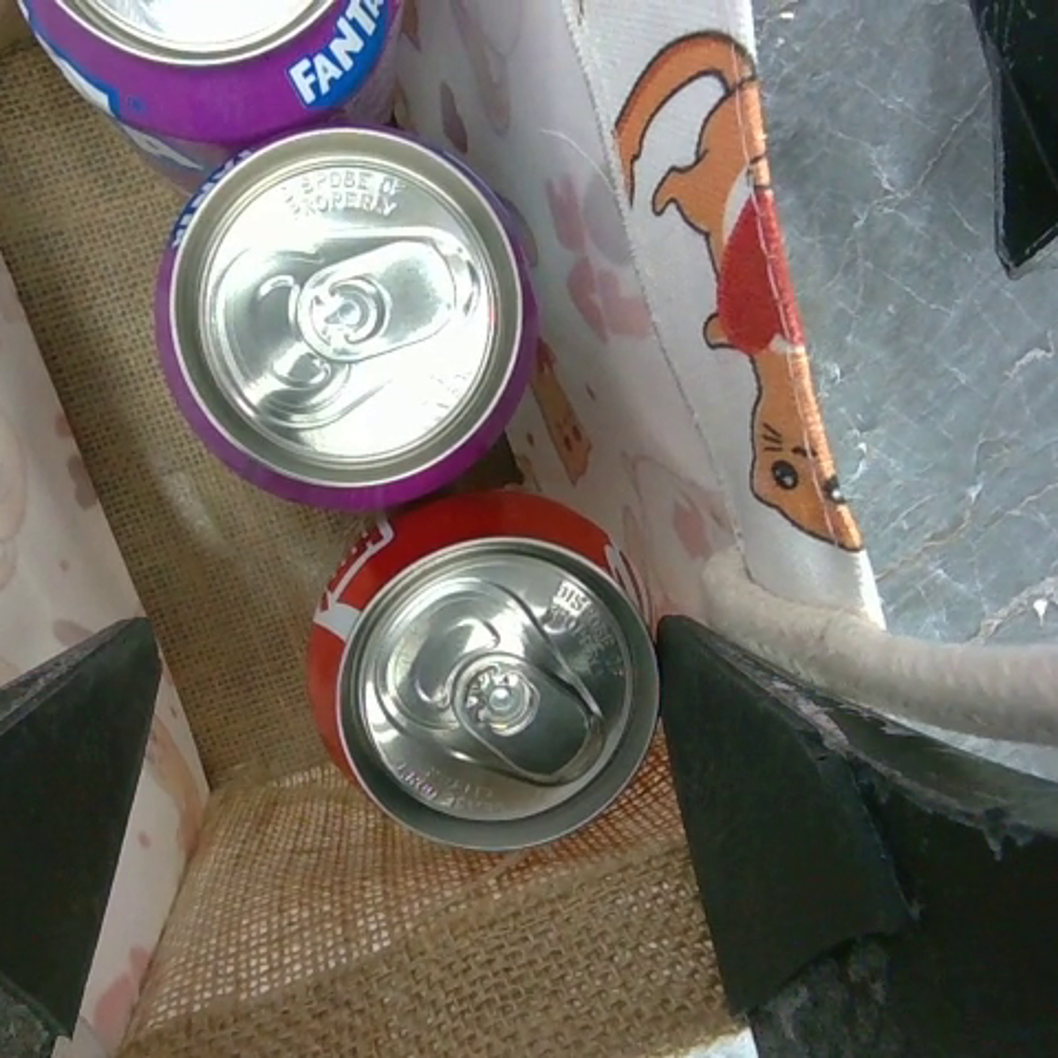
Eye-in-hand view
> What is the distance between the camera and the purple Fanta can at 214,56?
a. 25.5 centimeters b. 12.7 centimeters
b
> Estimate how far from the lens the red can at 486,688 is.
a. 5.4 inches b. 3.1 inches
a
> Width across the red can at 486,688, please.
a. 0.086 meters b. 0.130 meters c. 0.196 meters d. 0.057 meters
d
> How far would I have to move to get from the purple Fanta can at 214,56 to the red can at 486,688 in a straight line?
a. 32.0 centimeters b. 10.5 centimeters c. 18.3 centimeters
b
